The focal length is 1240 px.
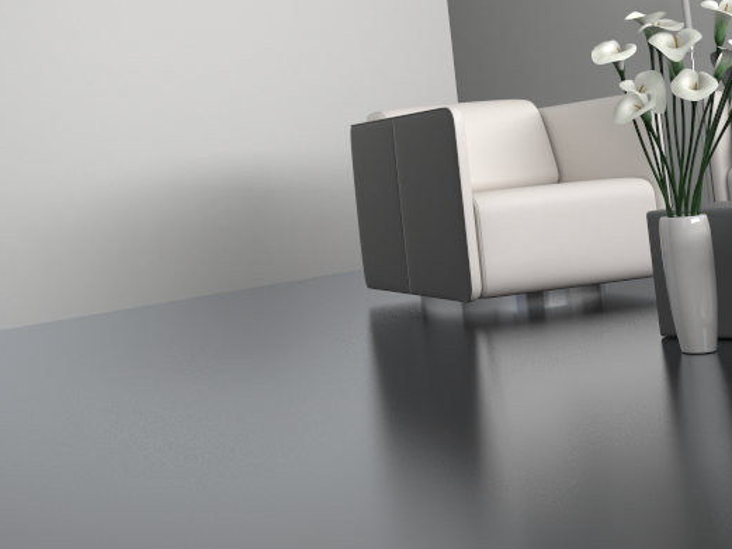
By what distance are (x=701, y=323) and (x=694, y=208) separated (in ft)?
0.85

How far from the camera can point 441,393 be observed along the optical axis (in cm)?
271

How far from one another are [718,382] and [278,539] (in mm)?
1199

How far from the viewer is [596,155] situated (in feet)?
14.5

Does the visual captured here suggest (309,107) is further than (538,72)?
No

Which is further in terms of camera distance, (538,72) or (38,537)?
(538,72)

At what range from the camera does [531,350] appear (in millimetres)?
3209

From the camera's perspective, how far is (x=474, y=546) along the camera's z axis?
5.41 ft

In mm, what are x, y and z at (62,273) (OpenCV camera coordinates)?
(-1227, 1, 4980)

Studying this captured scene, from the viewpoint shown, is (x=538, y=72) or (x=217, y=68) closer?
(x=217, y=68)

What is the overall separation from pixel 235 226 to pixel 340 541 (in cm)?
402

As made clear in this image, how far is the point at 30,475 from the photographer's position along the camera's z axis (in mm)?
2232

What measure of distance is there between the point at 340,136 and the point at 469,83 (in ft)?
8.44

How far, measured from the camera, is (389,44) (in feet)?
21.1

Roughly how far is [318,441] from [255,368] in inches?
37.8

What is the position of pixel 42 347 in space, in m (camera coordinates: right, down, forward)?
(-1.07, 0.25, 4.10)

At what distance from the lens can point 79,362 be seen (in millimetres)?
3653

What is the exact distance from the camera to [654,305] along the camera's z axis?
12.8 feet

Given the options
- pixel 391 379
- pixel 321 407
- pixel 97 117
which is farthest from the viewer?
pixel 97 117

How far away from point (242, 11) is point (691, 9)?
2998mm

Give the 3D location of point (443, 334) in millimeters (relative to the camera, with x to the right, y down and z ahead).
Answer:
(216, 166, 3623)

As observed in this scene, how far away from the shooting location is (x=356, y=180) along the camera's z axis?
4.64 metres

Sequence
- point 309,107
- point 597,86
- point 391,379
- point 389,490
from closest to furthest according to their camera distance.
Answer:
point 389,490 → point 391,379 → point 309,107 → point 597,86
